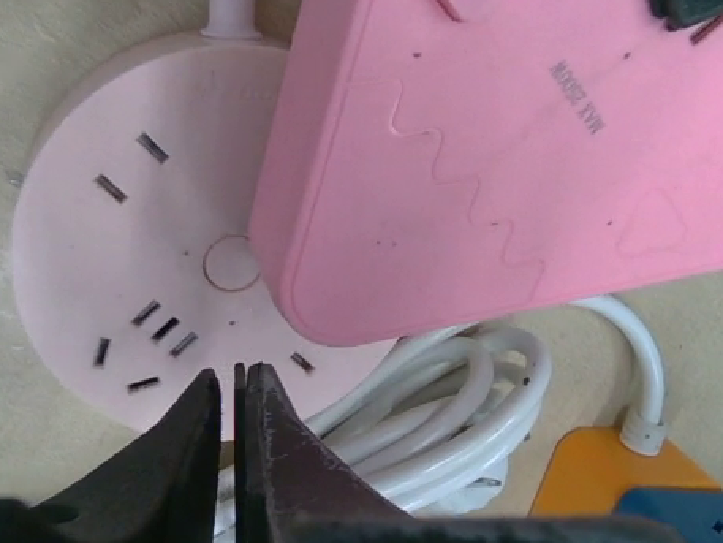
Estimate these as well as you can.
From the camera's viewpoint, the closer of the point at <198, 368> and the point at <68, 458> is the point at <198, 368>.
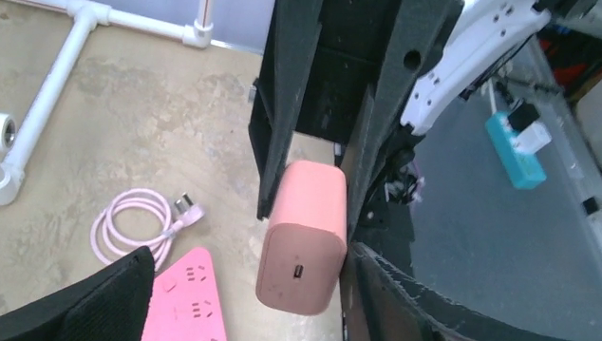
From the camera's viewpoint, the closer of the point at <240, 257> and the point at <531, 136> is the point at <240, 257>.
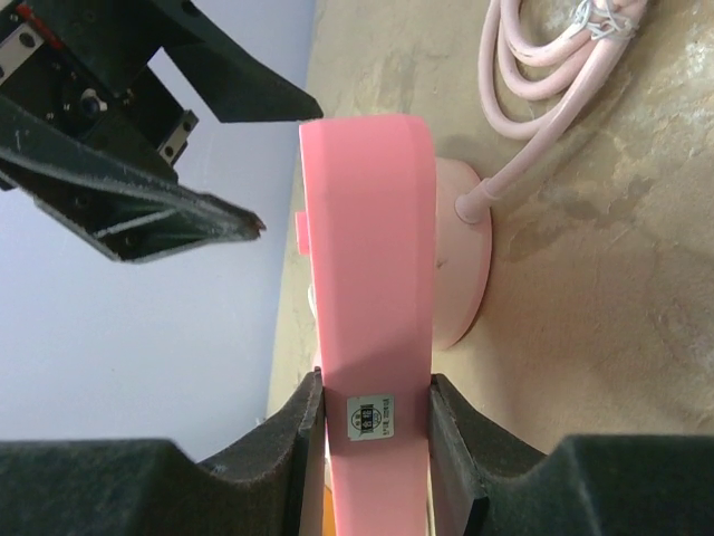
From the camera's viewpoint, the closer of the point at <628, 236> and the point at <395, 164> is the point at <395, 164>.
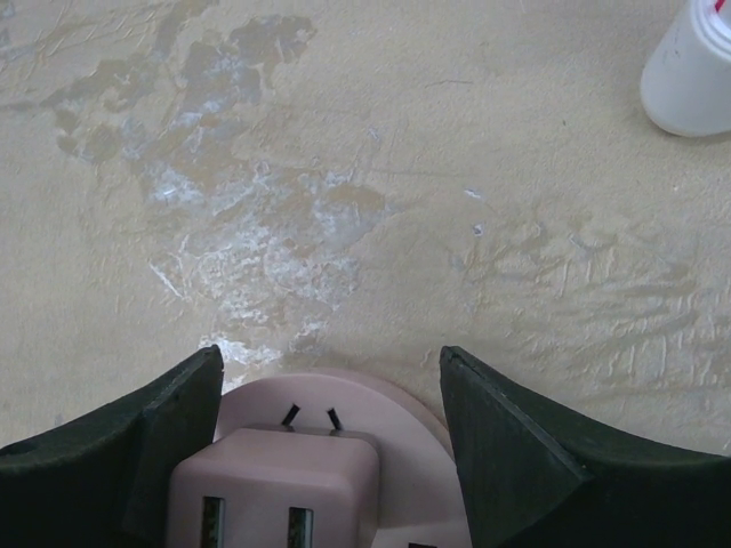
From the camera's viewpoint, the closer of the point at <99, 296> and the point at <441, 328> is the point at <441, 328>.
